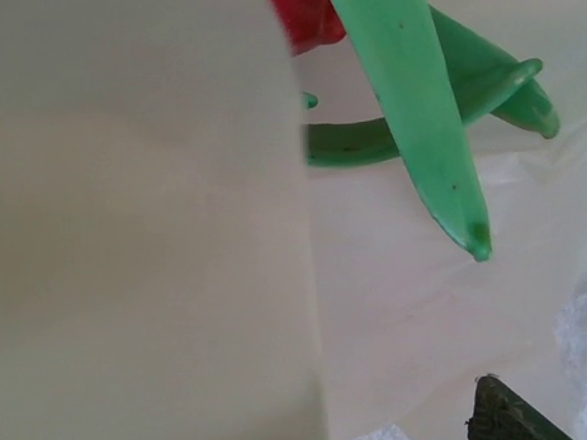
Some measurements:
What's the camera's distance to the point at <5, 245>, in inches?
7.1
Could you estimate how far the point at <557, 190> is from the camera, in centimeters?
30.1
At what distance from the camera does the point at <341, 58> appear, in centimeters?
24.6
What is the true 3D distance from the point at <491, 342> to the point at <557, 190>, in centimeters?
10.9
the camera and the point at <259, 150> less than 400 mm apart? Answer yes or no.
yes
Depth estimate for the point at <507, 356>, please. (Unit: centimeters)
27.0
